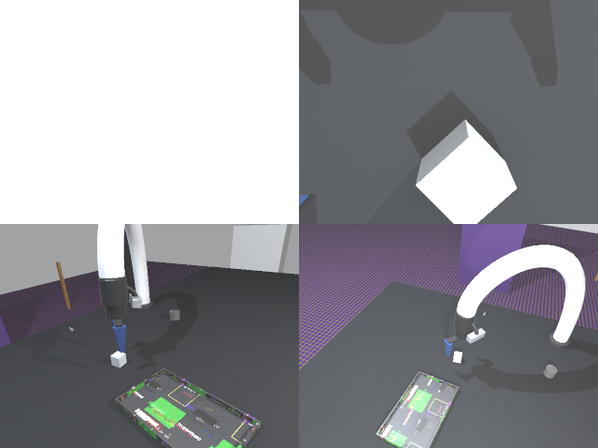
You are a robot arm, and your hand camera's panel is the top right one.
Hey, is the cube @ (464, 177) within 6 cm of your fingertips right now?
yes
